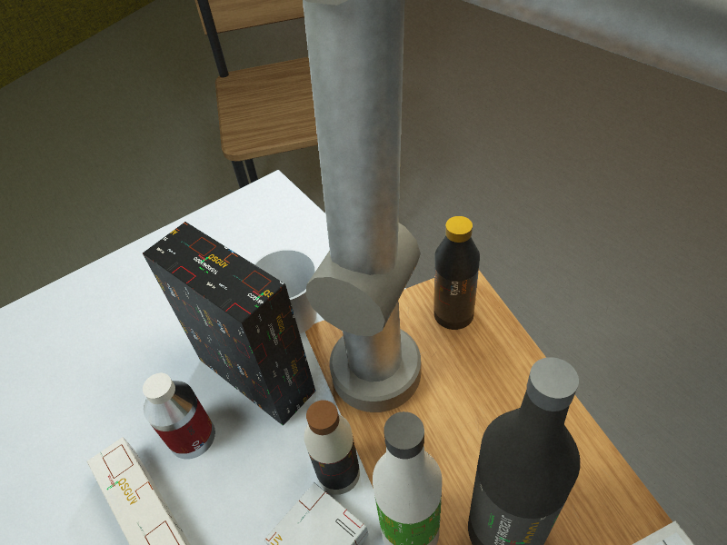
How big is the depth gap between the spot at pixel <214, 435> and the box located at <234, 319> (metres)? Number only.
0.150
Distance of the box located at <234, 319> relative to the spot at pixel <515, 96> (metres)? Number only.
2.065
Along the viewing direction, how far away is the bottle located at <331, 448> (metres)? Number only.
0.552
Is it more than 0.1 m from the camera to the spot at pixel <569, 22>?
Yes
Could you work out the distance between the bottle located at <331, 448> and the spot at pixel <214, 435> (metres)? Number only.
0.202
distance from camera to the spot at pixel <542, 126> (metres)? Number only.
2.169
